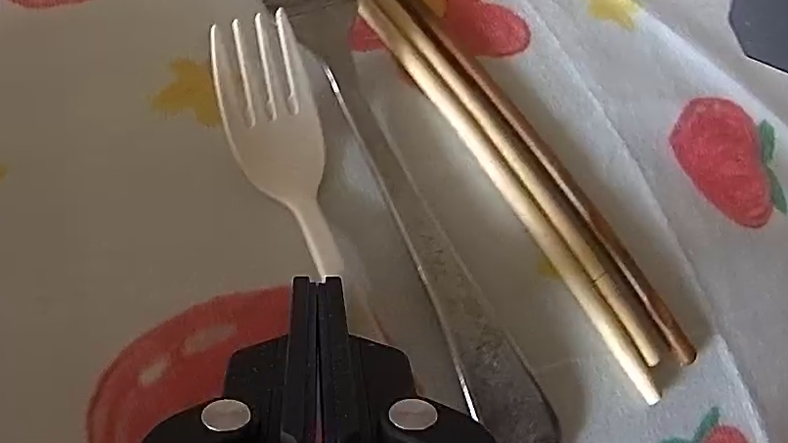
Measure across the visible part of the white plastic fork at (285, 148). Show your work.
Real size ≈ 2.3 cm
Edge pixels: (237, 162), (323, 138)
Size in pixels = sqrt((323 - 237)^2 + (162 - 138)^2) = 89 px
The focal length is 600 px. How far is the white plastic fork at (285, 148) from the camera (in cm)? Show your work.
Depth = focal length * real size / size in pixels = 600 * 2.3 / 89 = 15.5 cm
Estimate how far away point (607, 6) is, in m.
0.20
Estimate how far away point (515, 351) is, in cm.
13.2
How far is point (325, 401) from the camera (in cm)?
8.3
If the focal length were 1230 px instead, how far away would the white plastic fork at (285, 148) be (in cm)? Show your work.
Depth = focal length * real size / size in pixels = 1230 * 2.3 / 89 = 31.8 cm
